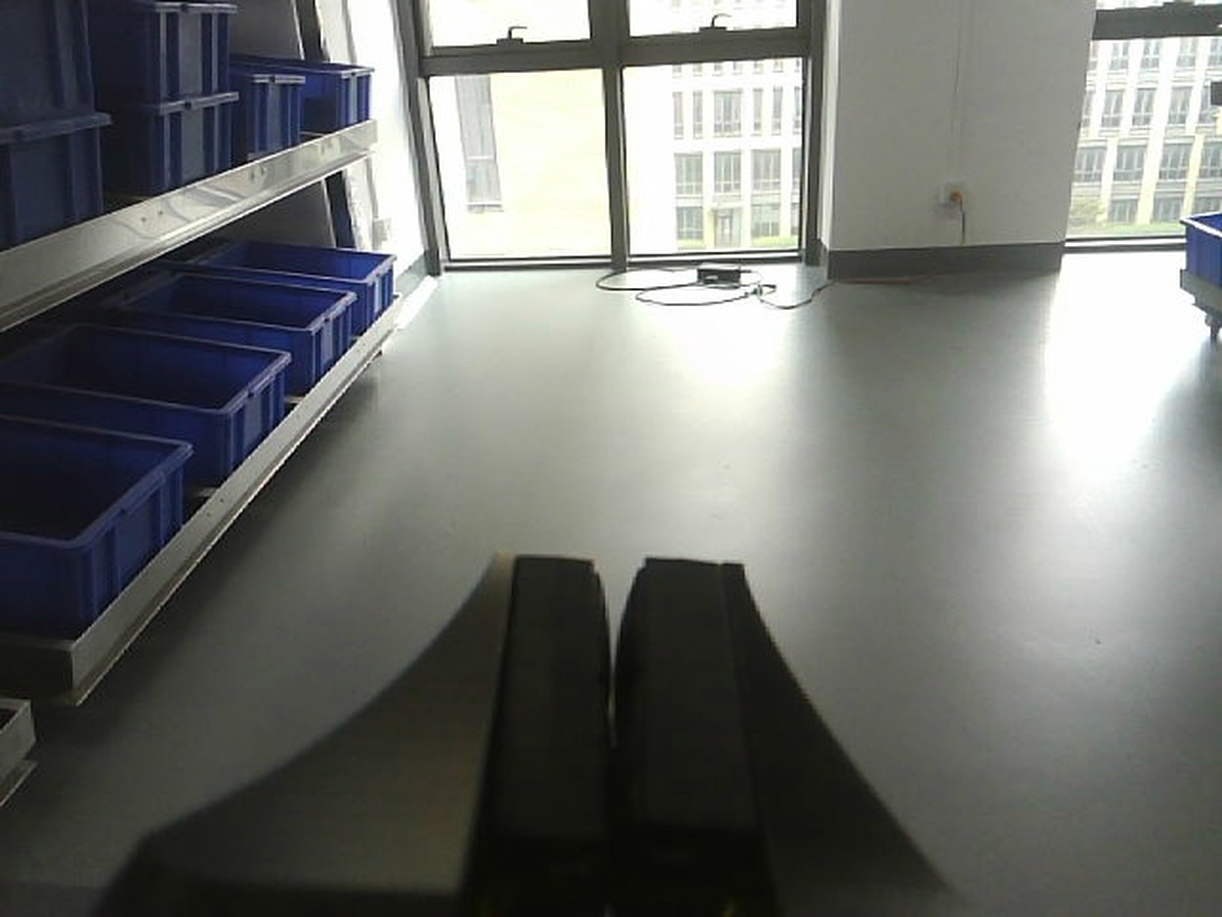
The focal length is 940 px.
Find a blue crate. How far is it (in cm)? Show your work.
Pixel: (90, 497)
Opposite edges: (72, 637), (96, 430)
Size in pixels = √((96 − 72)² + (637 − 430)²) = 208 px
Actual size ≈ 34.6 cm
Distance from the camera = focal length × actual size ÷ size in pixels = 940 × 34.6 ÷ 208 = 156.4 cm
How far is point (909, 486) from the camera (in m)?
2.12
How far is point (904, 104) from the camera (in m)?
3.44
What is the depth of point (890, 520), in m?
1.99
